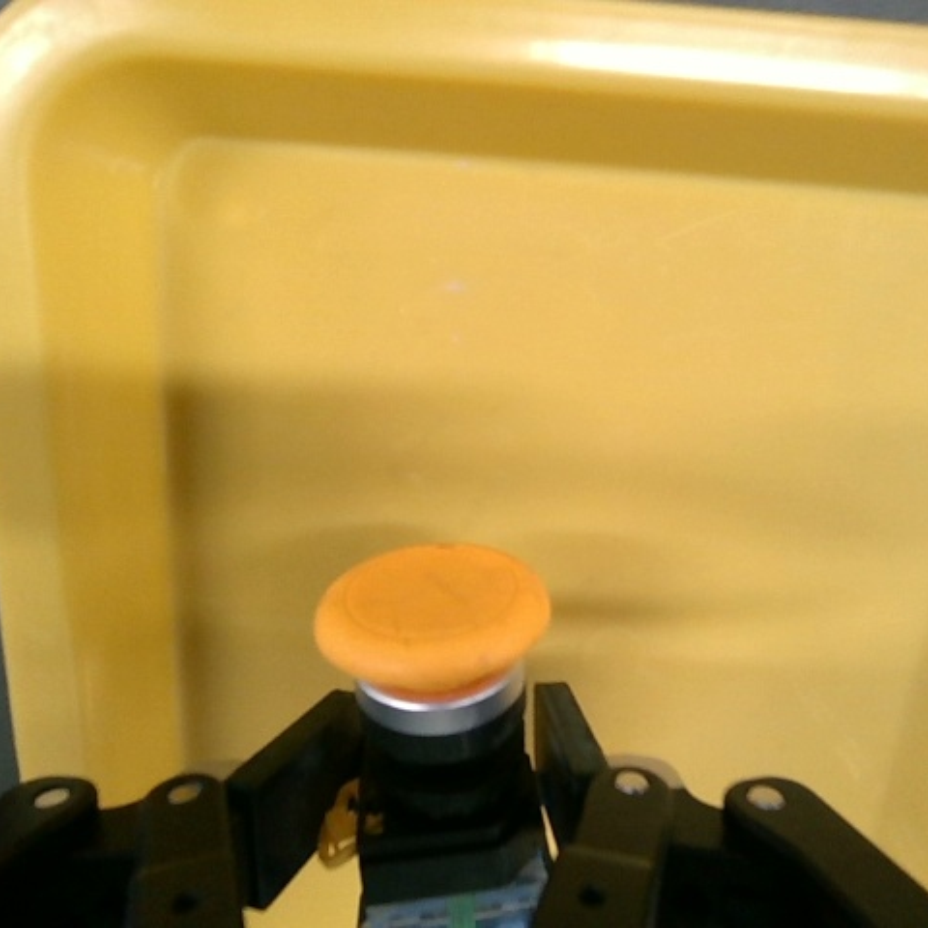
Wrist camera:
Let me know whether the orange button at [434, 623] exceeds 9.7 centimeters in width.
No.
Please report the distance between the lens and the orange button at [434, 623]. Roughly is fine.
5 inches.
